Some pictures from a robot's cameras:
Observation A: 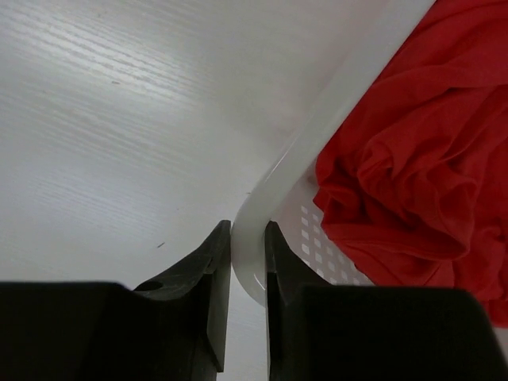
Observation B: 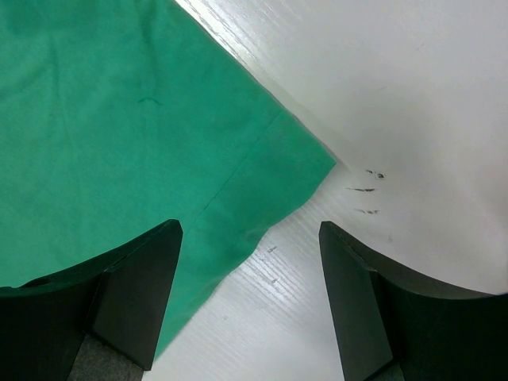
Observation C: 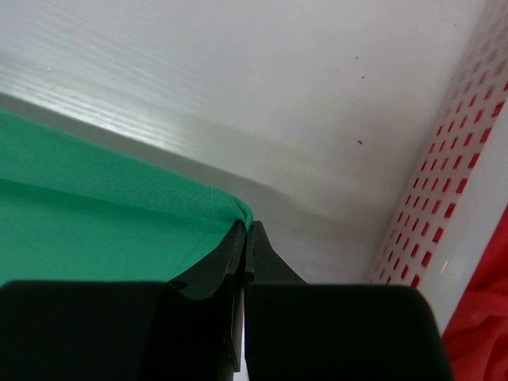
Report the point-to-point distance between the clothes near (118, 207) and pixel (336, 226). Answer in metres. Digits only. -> 0.129
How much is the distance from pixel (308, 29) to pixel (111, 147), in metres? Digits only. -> 0.132
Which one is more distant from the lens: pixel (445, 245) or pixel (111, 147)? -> pixel (111, 147)
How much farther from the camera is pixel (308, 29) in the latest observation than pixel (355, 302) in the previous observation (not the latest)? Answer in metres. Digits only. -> 0.084
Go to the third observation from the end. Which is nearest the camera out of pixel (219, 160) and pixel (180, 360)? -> pixel (180, 360)
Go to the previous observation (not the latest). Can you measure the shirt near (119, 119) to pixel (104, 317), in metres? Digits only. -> 0.128
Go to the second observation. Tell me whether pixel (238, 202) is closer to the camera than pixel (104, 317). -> no
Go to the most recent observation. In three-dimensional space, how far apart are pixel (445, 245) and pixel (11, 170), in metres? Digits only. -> 0.204
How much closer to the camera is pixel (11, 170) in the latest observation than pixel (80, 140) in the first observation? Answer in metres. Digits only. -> 0.056
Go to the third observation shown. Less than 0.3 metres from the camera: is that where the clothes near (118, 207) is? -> yes
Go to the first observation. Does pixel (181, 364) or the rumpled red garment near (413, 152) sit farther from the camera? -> rumpled red garment near (413, 152)
